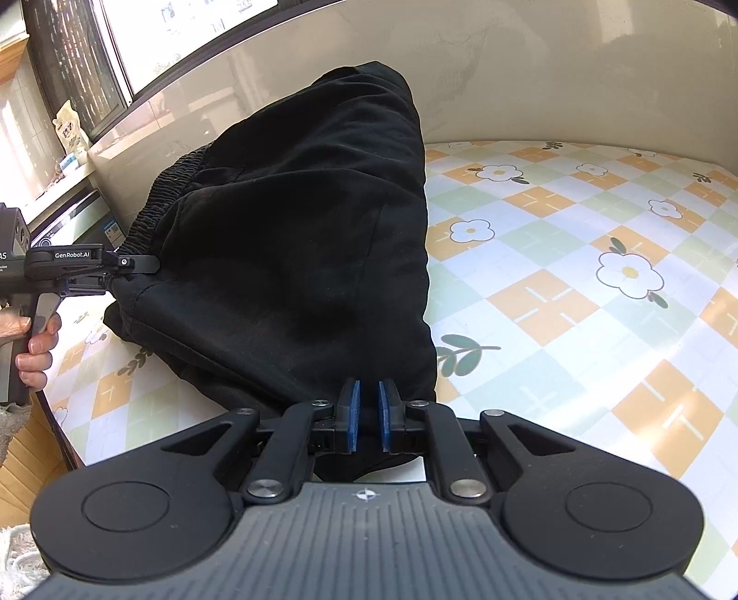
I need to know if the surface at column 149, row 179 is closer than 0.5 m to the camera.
No
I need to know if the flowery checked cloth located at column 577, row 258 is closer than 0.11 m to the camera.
No
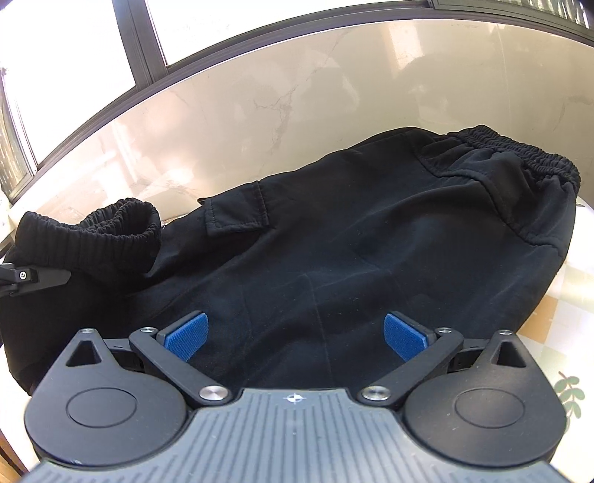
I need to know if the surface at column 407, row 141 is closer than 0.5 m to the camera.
Yes
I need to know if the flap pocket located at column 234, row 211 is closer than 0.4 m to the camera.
Yes
